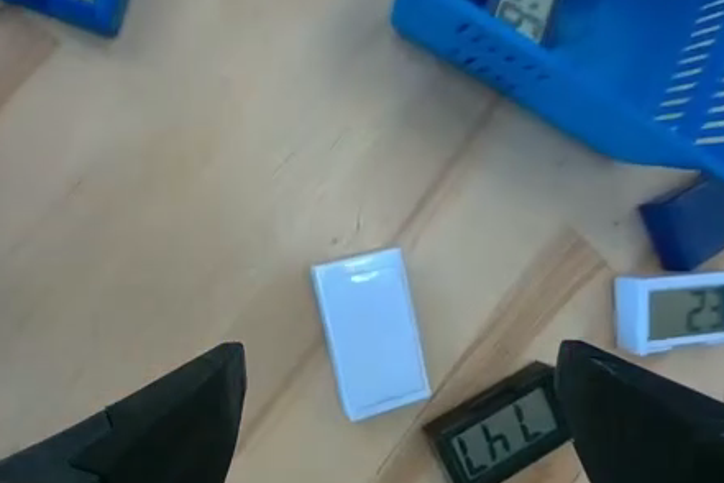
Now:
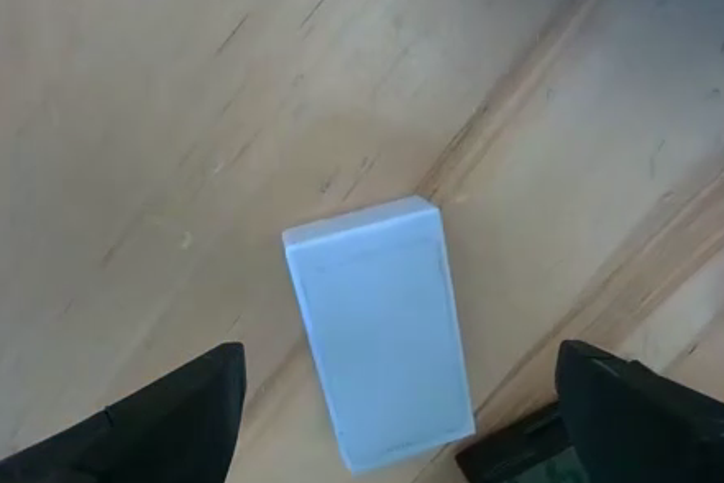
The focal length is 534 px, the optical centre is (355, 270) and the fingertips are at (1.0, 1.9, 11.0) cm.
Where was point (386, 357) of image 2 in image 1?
[373, 336]
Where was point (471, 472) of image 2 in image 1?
[434, 433]
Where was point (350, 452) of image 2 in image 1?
[352, 405]
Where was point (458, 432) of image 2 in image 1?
[421, 392]
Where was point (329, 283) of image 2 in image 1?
[339, 289]
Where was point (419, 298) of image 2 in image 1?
[391, 300]
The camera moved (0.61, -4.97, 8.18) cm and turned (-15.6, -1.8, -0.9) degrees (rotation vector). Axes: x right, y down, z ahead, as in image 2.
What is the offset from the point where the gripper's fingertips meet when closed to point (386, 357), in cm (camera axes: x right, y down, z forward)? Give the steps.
Same point in image 1: (373, 336)
Lens distortion: small
Without the rotation = (373, 336) rotated by (15.6, 1.8, 0.9) degrees = (390, 190)
Disparity in y = 190 - 357 = -167 px
Pixels from centre = 190 - 270 = -80 px
Depth = (focal length * move down - pixels from centre * move ahead) / disparity = (534 * (-4.97) - (-80) * 8.18) / (-167) = (-2653.98 - (-654.4)) / (-167) = -1999.58 / (-167) = 12.0 cm
Right of the camera = (x - centre x) * depth / focal length = (386 - 355) * 12.0 / 534 = 0.7 cm
Down from the camera = (y - centre y) * depth / focal length = (357 - 270) * 12.0 / 534 = 2.0 cm
Offset = (right, down, depth) - fingertips = (0.7, 2.0, 12.0) - (1.0, 1.9, 11.0) = (-0.3, 0.1, 1.0) cm
Would the fingertips close on that exact spot? maybe
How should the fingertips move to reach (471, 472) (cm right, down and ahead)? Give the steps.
Same point in image 1: (434, 433)
Lens distortion: small
Without the rotation = (434, 433) rotated by (15.6, 1.8, 0.9) degrees = (446, 285)
Disparity in y = 285 - 472 = -187 px
Pixels from centre = 285 - 270 = 15 px
Depth = (focal length * move down - pixels from centre * move ahead) / disparity = (534 * (-4.97) - 15 * 8.18) / (-187) = (-2653.98 - 122.7) / (-187) = -2776.68 / (-187) = 14.8 cm
Right of the camera = (x - centre x) * depth / focal length = (471 - 355) * 14.8 / 534 = 3.2 cm
Down from the camera = (y - centre y) * depth / focal length = (472 - 270) * 14.8 / 534 = 5.6 cm
Offset = (right, down, depth) - fingertips = (3.2, 5.6, 14.8) - (1.0, 1.9, 11.0) = (2.2, 3.7, 3.8) cm
Would the fingertips close on that exact spot? no
